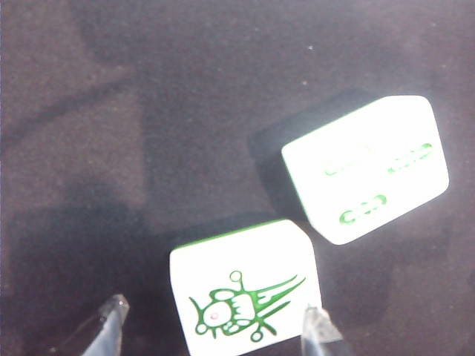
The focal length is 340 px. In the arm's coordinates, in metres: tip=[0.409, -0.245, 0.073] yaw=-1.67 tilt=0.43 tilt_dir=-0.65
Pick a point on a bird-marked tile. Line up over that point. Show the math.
Bird-marked tile: at (245, 296)
Spot straight below the gripper: (208, 304)
Offset right in the picture ≈ 0.011 m
Offset up in the picture ≈ 0.001 m
Picture right, in the arm's axes = (cos(yaw), sin(yaw)) = (cos(-1.67), sin(-1.67)) = (-0.099, -0.995)
Picture up, in the arm's axes = (-sin(yaw), cos(yaw)) = (0.995, -0.099)
Move = offset right · picture right + offset up · picture up = 0.011 · (-0.099, -0.995) + 0.001 · (0.995, -0.099) = (0.000, -0.011) m
Goal = tip + move = (0.409, -0.245) + (0.000, -0.011) = (0.409, -0.256) m
Length of the move = √(0.000² + (-0.011)²) = 0.011 m
Lined up before the move (within 0.02 m)? 0.011 < 0.02, so yes
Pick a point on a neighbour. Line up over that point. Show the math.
Neighbour: at (367, 166)
Spot straight below the gripper: (208, 304)
Offset right in the picture ≈ 0.047 m
Offset up in the picture ≈ 0.041 m
Picture right, in the arm's axes = (cos(yaw), sin(yaw)) = (cos(-1.67), sin(-1.67)) = (-0.099, -0.995)
Picture up, in the arm's axes = (-sin(yaw), cos(yaw)) = (0.995, -0.099)
Move = offset right · picture right + offset up · picture up = 0.047 · (-0.099, -0.995) + 0.041 · (0.995, -0.099) = (0.036, -0.051) m
Goal = tip + move = (0.409, -0.245) + (0.036, -0.051) = (0.445, -0.296) m
Length of the move = √(0.036² + (-0.051)²) = 0.062 m
Lined up before the move (within 0.02 m)? 0.062 ≥ 0.02, so no
